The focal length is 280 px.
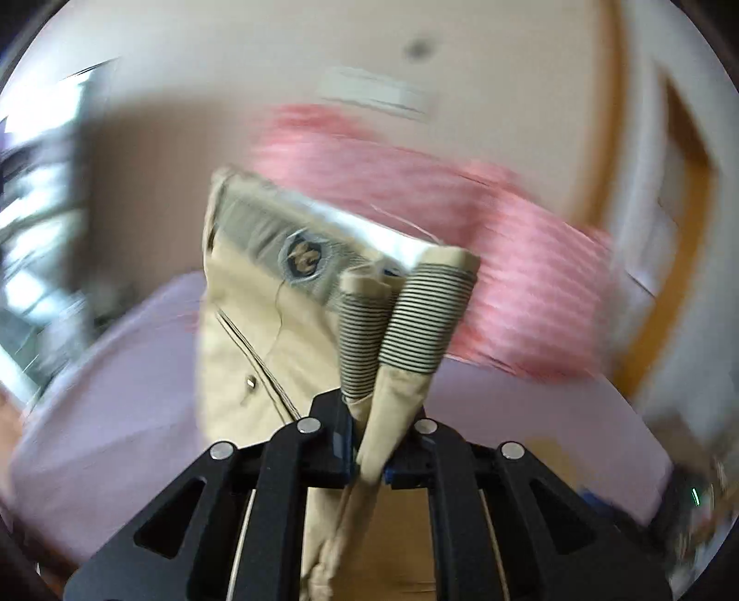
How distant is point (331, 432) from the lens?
76 mm

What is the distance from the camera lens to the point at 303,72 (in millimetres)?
446

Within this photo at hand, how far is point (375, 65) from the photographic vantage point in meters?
0.448

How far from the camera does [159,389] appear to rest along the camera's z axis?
0.253m

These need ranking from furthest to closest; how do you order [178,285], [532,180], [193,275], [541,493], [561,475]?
1. [532,180]
2. [193,275]
3. [178,285]
4. [561,475]
5. [541,493]

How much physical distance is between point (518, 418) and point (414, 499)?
23.6 centimetres

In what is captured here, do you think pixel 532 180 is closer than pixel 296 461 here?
No

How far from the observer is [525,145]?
0.542 m

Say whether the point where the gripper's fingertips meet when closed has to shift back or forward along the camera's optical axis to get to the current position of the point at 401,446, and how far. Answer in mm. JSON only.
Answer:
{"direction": "back", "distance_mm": 57}

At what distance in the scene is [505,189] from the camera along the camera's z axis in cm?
55.9

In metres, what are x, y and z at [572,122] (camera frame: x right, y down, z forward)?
(0.557, -0.492, 0.504)

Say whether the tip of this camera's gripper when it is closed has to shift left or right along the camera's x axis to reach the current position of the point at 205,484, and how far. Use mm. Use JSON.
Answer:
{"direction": "left", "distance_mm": 39}

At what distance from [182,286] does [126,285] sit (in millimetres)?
378

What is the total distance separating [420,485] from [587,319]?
688 mm

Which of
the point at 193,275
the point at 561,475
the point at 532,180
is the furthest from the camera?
the point at 532,180

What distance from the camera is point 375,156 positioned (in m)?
0.485

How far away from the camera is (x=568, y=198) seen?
60.0cm

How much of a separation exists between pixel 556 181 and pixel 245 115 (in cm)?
78.2

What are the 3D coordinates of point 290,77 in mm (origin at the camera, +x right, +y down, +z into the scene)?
(-168, -480, 448)

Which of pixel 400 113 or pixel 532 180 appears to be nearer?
pixel 400 113

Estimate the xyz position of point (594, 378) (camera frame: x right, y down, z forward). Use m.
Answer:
(0.625, 0.211, 0.577)

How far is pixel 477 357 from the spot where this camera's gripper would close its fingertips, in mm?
462

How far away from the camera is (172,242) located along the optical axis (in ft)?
1.899

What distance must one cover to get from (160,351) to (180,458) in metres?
0.176

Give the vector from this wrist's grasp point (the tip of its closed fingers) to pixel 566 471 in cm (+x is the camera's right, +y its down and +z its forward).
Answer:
(28.6, 21.0, 14.8)

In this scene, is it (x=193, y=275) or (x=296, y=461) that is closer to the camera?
(x=296, y=461)

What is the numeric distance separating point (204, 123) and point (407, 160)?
1.538ft
